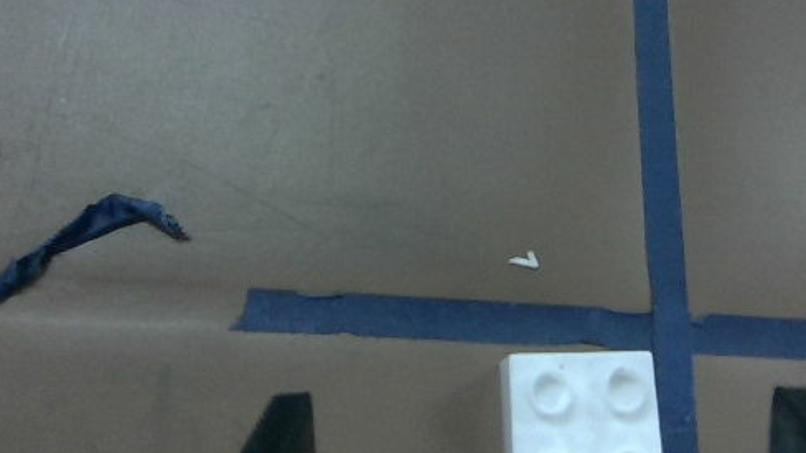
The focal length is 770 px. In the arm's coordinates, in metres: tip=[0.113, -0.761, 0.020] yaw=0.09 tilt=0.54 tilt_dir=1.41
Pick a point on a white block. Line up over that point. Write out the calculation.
White block: pixel (582, 432)
Where the gripper would land: (537, 411)
Gap right in the image ≈ 0.010 m
Gap up in the image ≈ -0.004 m
Image right, in the arm's axes = (cos(yaw), sin(yaw)) = (cos(0.09), sin(0.09)) = (0.996, 0.090)
Image up, in the arm's axes = (-sin(yaw), cos(yaw)) = (-0.090, 0.996)
Move = gap right * image right + gap up * image up = 0.010 * (0.996, 0.090) + (-0.004) * (-0.090, 0.996) = (0.010, -0.003) m
New position = tip + move = (0.113, -0.761) + (0.010, -0.003) = (0.123, -0.764) m
Length of the move = sqrt(0.010^2 + (-0.003)^2) = 0.010 m
Lined up to begin with (within 0.02 m)? 0.010 < 0.02, so yes
